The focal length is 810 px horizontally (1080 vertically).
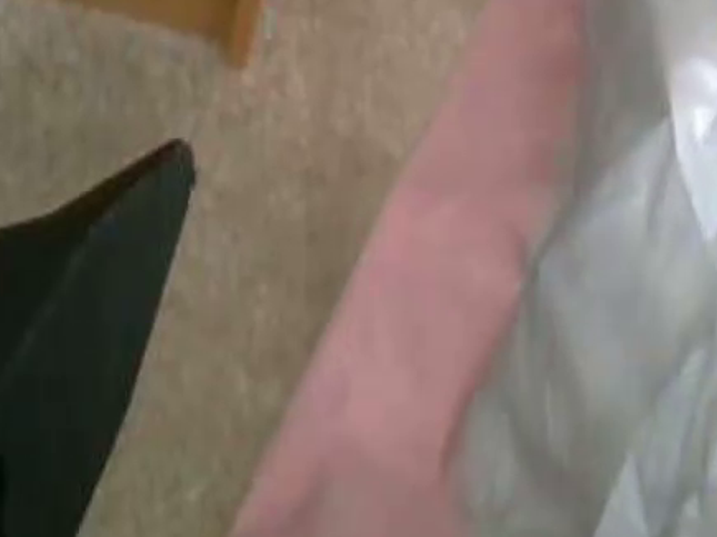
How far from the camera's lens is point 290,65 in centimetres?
48.7

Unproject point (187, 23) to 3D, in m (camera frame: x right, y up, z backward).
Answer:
(-0.097, 0.105, -0.461)

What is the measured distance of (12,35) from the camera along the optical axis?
430 mm

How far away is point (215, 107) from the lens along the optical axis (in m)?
0.45

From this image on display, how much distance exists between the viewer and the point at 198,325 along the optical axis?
0.40 metres

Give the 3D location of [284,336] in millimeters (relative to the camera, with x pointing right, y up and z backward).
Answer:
(-36, -25, -412)

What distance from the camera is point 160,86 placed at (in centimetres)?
44.8

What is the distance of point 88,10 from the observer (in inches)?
17.76

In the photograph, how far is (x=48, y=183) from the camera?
1.319ft

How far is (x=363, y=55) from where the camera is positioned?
51.3 cm

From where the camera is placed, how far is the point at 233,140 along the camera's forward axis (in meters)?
0.45
